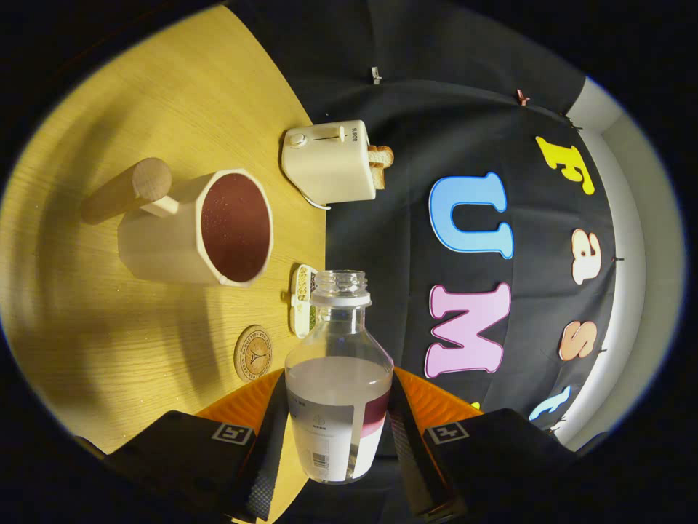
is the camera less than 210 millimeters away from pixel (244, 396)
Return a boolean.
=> True
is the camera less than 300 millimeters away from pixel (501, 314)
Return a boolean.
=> False
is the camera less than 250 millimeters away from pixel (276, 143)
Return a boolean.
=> False
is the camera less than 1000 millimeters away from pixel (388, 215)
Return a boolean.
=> True
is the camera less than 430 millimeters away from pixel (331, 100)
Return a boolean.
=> False
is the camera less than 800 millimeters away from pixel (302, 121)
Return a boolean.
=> True
